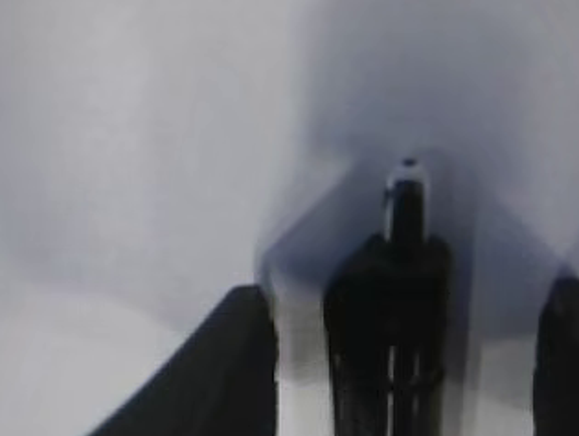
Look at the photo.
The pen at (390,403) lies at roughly 119 millimetres from the camera.
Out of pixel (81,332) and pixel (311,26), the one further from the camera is pixel (81,332).
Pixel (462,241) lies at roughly 116 millimetres from the camera.
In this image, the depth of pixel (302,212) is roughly 120 millimetres.
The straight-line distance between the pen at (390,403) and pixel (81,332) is 46 millimetres.
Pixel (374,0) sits 105 millimetres from the camera.
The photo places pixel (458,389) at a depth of 127 millimetres.
